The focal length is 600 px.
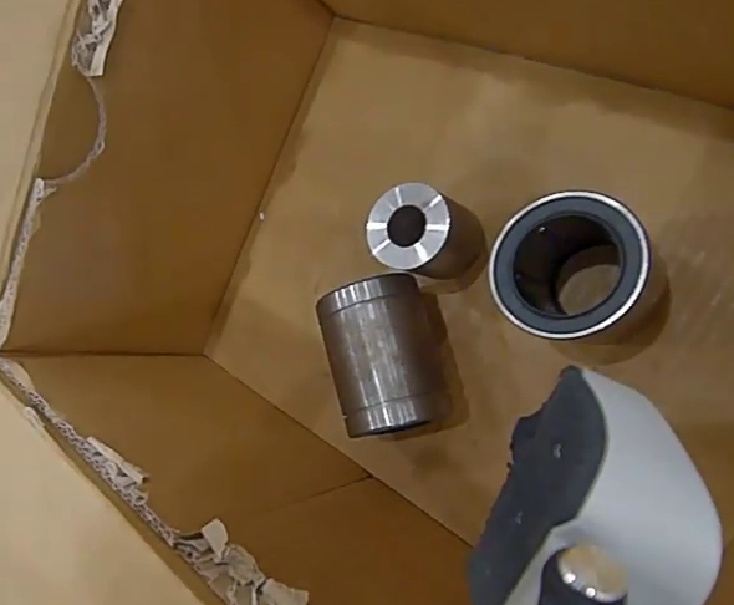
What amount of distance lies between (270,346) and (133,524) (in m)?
0.176

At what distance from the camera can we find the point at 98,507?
7.93 inches

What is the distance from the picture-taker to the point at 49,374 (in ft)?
0.848

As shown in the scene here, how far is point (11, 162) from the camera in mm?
243

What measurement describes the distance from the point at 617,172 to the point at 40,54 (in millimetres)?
251

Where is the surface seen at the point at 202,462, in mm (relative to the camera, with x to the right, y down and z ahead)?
(-75, 71, 253)

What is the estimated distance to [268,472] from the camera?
0.272 m

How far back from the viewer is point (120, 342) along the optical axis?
0.315 meters

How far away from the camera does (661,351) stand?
0.883ft

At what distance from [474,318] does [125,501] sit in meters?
0.186

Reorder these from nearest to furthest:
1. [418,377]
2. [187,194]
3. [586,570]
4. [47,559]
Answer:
[586,570], [47,559], [418,377], [187,194]

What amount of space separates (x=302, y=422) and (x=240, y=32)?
0.210 meters

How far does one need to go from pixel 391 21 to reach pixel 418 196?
11.4 centimetres

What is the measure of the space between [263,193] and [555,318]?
0.207 m

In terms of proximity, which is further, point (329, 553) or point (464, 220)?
point (464, 220)

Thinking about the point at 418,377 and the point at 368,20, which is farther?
the point at 368,20

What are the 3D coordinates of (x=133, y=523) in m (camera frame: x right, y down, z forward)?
(-0.084, 0.079, 0.196)

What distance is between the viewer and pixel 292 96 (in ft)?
1.163

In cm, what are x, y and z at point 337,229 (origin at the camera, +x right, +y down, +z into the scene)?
(-2.0, -4.1, 34.7)

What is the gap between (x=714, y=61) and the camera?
22.9cm

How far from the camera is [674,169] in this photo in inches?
10.76

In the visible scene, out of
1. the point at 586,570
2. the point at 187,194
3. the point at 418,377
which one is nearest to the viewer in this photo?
the point at 586,570

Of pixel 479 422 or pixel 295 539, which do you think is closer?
pixel 295 539
